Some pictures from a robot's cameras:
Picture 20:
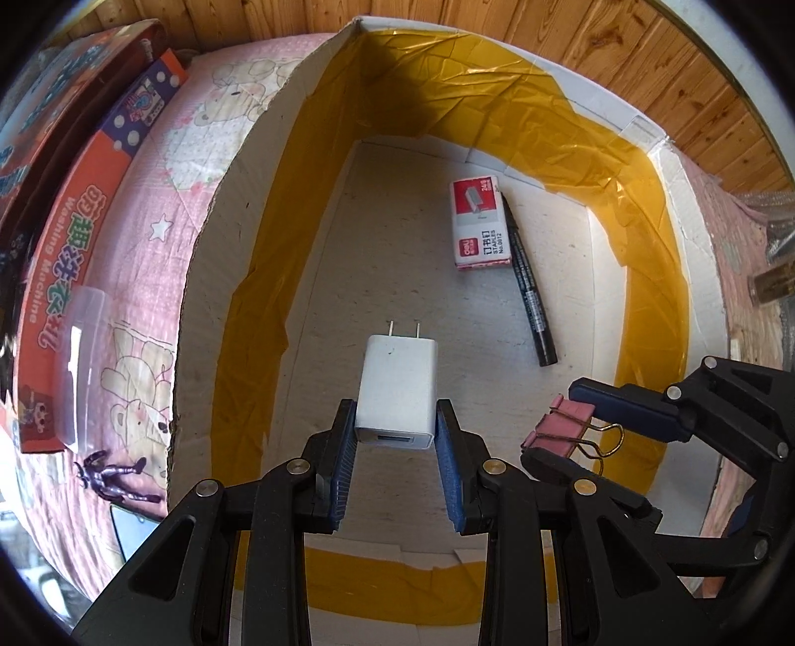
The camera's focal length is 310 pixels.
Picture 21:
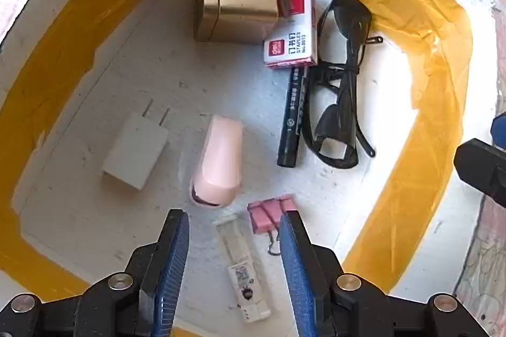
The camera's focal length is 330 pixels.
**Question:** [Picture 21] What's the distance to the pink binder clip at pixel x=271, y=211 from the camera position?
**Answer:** Around 22.5 cm.

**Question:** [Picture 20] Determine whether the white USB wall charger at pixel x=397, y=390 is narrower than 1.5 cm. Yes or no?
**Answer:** No.

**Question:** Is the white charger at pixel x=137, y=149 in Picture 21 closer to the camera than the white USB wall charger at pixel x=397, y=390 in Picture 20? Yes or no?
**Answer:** No.

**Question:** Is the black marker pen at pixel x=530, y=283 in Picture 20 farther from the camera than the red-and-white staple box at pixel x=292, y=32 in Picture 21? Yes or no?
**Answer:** No.

